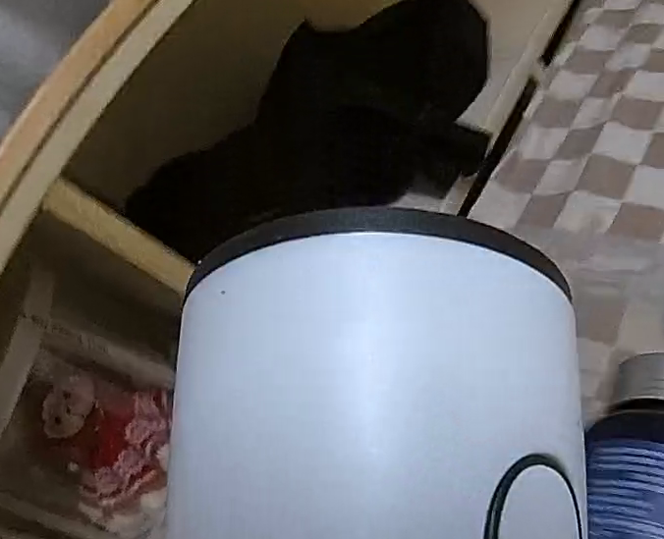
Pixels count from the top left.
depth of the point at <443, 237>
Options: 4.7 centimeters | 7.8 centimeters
7.8 centimeters

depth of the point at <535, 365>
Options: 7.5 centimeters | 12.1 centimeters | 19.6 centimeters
7.5 centimeters

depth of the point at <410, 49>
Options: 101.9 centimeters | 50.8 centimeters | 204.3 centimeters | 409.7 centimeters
50.8 centimeters

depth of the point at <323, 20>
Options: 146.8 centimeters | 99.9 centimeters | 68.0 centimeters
68.0 centimeters

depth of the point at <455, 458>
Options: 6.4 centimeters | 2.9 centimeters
6.4 centimeters

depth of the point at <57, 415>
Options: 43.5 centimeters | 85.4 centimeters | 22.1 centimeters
43.5 centimeters

